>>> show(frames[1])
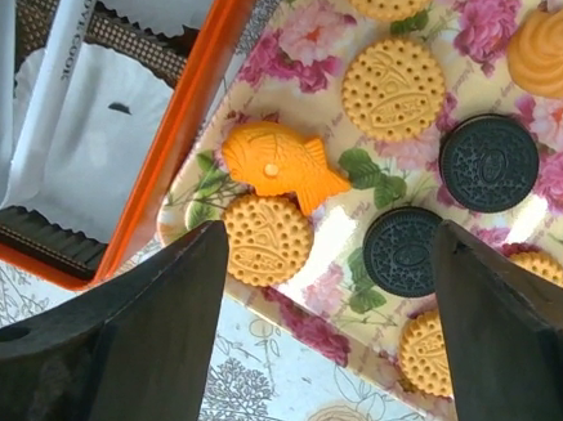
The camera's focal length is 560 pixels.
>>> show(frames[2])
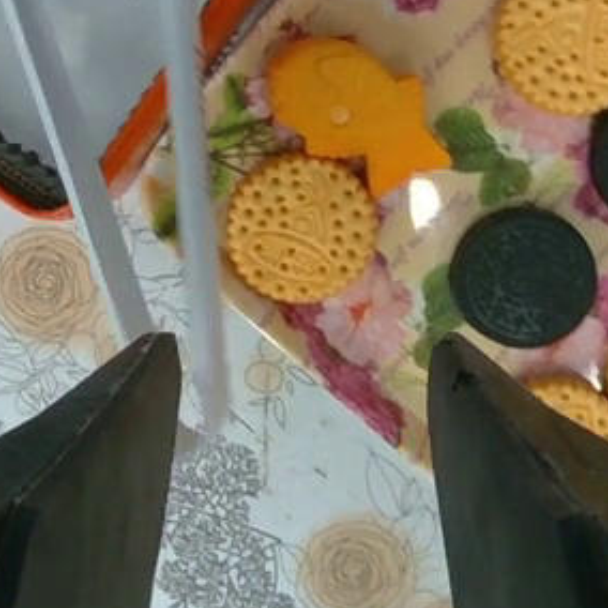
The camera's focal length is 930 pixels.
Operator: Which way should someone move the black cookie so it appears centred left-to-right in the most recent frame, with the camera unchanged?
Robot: left
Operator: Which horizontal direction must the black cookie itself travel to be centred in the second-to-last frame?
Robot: left
